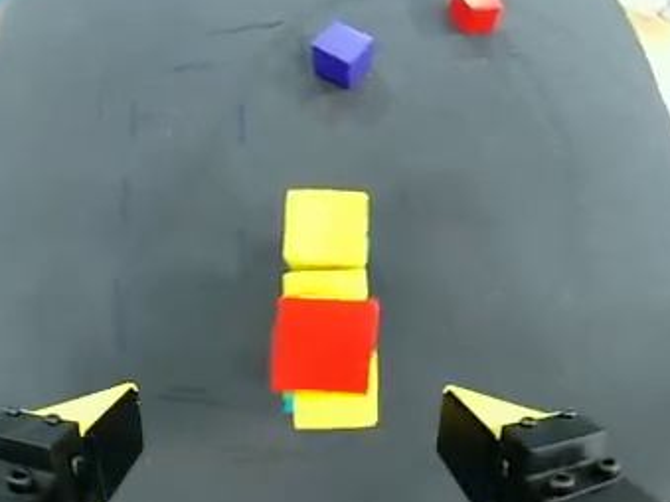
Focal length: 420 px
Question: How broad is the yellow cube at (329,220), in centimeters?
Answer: roughly 3.2 centimeters

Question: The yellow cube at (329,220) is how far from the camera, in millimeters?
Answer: Looks like 163 millimeters.

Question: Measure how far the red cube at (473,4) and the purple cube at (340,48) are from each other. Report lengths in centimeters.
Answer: roughly 11.4 centimeters

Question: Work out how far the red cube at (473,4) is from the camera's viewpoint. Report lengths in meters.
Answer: Approximately 0.250 meters.

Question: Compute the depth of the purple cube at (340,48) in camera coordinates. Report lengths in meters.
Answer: The depth is 0.249 meters.

